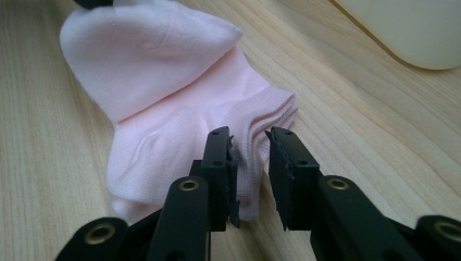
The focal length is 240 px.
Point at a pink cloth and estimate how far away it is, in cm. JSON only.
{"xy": [162, 70], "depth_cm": 10.2}
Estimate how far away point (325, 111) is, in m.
0.132
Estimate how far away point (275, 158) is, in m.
0.084
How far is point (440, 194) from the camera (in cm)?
10.9
